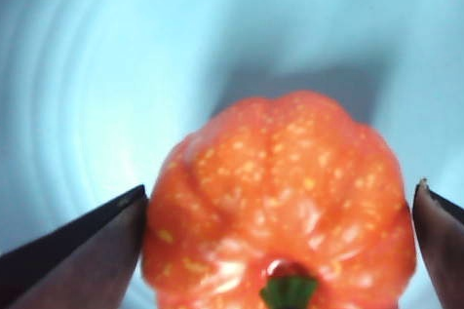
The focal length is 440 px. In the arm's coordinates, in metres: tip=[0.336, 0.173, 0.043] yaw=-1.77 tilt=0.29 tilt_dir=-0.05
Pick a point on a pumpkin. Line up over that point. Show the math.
Pumpkin: at (279, 210)
Going straight down, the gripper lands at: (281, 196)
Error right in the picture ≈ 0.000 m
Error up in the picture ≈ 0.004 m
Picture right, in the arm's axes = (cos(yaw), sin(yaw)) = (cos(-1.77), sin(-1.77)) = (-0.198, -0.980)
Picture up, in the arm's axes = (-sin(yaw), cos(yaw)) = (0.980, -0.198)
Move = error right · picture right + error up · picture up = 0.000 · (-0.198, -0.980) + 0.004 · (0.980, -0.198) = (0.004, -0.001) m
New position = tip + move = (0.336, 0.173) + (0.004, -0.001) = (0.340, 0.172) m
Distance to move = √(0.004² + (-0.001)²) = 0.004 m
Lined up before moving (within 0.02 m)? 0.004 < 0.02, so yes
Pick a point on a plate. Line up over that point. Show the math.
Plate: at (108, 25)
Going straight down, the gripper lands at: (281, 196)
Error right in the picture ≈ -0.062 m
Error up in the picture ≈ 0.053 m
Picture right, in the arm's axes = (cos(yaw), sin(yaw)) = (cos(-1.77), sin(-1.77)) = (-0.198, -0.980)
Picture up, in the arm's axes = (-sin(yaw), cos(yaw)) = (0.980, -0.198)
Move = error right · picture right + error up · picture up = -0.062 · (-0.198, -0.980) + 0.053 · (0.980, -0.198) = (0.064, 0.050) m
New position = tip + move = (0.336, 0.173) + (0.064, 0.050) = (0.400, 0.223) m
Distance to move = √(0.064² + 0.050²) = 0.081 m
Lined up before moving (within 0.02 m)? 0.081 ≥ 0.02, so no
